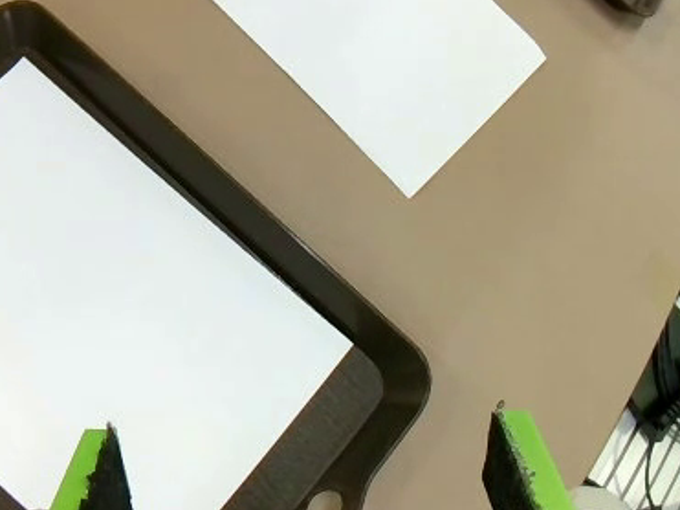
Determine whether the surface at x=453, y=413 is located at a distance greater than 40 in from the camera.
no
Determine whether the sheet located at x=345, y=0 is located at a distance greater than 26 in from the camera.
no
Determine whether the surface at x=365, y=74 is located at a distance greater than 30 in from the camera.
no
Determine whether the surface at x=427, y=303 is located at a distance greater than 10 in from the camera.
yes
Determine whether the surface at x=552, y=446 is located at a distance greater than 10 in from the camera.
yes
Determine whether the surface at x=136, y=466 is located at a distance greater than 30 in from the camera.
no
